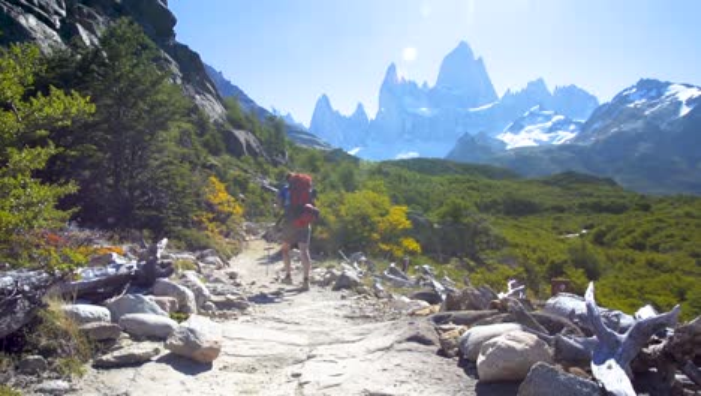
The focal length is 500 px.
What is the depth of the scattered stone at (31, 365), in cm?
469.9
